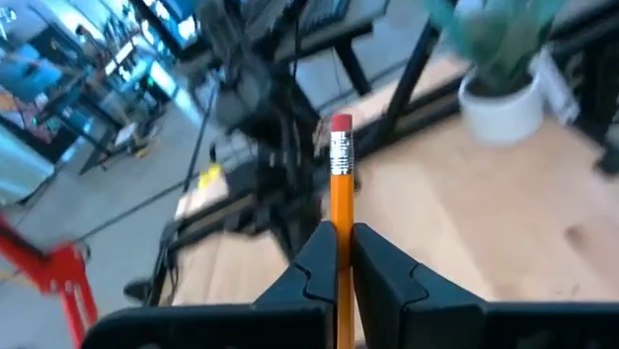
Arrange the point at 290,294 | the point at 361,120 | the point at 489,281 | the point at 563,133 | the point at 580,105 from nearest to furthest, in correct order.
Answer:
the point at 290,294
the point at 489,281
the point at 563,133
the point at 580,105
the point at 361,120

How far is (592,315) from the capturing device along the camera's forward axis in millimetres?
34

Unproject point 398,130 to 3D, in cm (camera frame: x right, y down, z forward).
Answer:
(15.2, -7.6, 54.8)

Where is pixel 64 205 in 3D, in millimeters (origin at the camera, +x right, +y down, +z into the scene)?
(-3078, 386, 4015)

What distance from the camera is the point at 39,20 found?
12.681ft

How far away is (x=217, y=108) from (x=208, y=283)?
0.342 metres

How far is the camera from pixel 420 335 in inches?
2.02

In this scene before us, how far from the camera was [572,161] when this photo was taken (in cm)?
38.1

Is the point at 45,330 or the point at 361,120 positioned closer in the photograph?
the point at 361,120

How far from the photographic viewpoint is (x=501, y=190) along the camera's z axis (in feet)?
1.324

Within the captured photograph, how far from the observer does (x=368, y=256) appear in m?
0.080

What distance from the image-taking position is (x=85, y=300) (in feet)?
1.160

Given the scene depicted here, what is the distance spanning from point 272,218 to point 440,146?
11.63 inches

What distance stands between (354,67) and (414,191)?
58.3 cm

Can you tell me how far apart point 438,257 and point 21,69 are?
15.205ft

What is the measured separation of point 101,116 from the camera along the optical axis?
4.136 metres

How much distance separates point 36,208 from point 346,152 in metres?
5.962

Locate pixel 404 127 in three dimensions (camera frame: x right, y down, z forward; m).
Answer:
(0.162, -0.081, 0.546)

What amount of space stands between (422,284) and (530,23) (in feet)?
1.138

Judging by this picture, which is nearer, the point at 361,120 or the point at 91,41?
the point at 361,120

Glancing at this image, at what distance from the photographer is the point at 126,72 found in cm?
435.3

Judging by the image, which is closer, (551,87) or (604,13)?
(551,87)

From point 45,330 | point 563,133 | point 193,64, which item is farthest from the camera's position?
point 45,330
